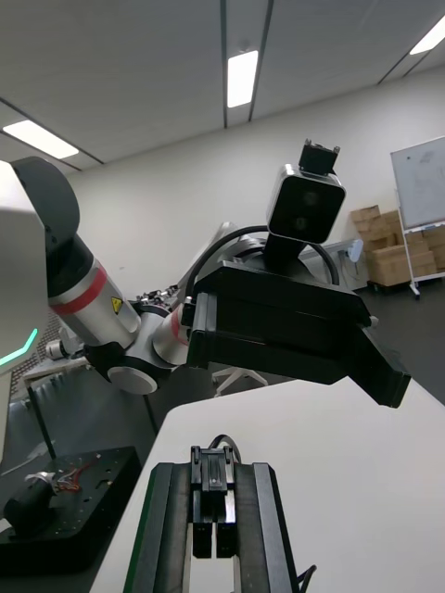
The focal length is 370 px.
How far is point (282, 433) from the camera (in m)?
0.89
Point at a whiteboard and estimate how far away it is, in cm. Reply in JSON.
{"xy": [421, 176], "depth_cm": 389.0}
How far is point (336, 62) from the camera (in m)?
3.69
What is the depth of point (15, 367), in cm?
27.2
